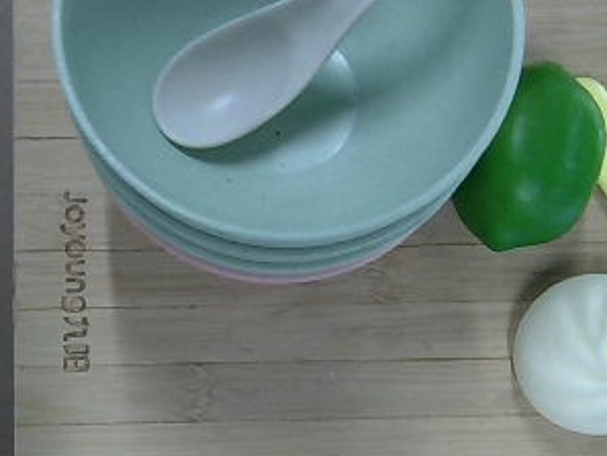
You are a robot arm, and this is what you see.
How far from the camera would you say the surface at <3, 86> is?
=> The depth is 38.7 centimeters.
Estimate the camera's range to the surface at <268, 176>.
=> Around 31.5 centimeters.
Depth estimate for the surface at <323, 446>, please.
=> About 35.9 centimeters.
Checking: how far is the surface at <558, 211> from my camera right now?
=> That's 34.1 centimeters.
